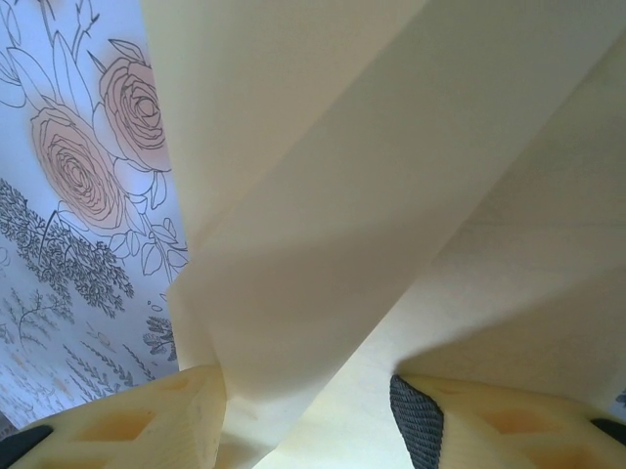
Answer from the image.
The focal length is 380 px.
Estimate the distance that separates point 459,281 and point 343,81.
A) 19 mm
B) 40 mm
C) 9 mm
=> B
How far does the camera sit from point 343,81?
A) 27 mm
B) 126 mm
C) 13 mm
D) 58 mm
=> D
Is point 459,281 nearer the camera than point 46,367 is?
A) Yes
B) No
=> A
How far is point 607,391 from where the picture was taken?
A) 31 mm
B) 65 mm
C) 291 mm
D) 138 mm
=> B
